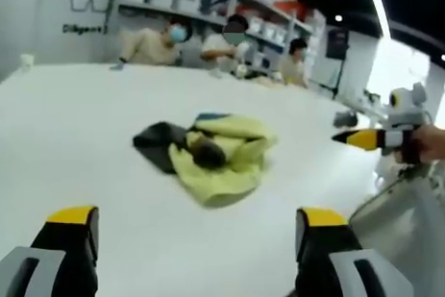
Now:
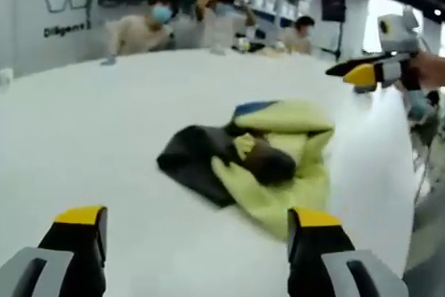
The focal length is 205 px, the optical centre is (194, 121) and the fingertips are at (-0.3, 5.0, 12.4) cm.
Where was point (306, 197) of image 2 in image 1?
[232, 182]
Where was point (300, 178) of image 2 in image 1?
[232, 170]
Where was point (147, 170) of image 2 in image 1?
[123, 147]
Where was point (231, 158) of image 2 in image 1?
[182, 145]
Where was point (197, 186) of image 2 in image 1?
[154, 159]
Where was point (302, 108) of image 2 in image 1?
[251, 125]
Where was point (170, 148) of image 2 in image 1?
[145, 135]
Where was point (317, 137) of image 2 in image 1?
[252, 143]
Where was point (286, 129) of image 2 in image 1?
[230, 133]
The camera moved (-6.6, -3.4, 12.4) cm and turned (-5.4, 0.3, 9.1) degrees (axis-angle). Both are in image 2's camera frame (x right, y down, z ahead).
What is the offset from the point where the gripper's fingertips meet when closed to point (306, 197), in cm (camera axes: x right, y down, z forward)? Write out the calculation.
Same point in image 1: (232, 182)
Lens distortion: too large to triangulate
Depth ≈ 22.1 cm
Right of the camera ≈ 14.3 cm
Down from the camera ≈ 9.8 cm
Offset = (right, down, depth) - fingertips = (14.3, 9.8, 22.1) - (-0.3, 5.0, 12.4) = (14.6, 4.8, 9.7) cm
Would the fingertips close on that exact spot? no
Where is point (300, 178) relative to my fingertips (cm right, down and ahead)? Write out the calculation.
Same point in image 1: (232, 170)
Lens distortion: too large to triangulate
Depth ≈ 24.7 cm
Right of the camera ≈ 14.6 cm
Down from the camera ≈ 7.8 cm
Offset = (right, down, depth) - fingertips = (14.6, 7.8, 24.7) - (-0.3, 5.0, 12.4) = (14.9, 2.8, 12.3) cm
Would the fingertips close on that exact spot? no
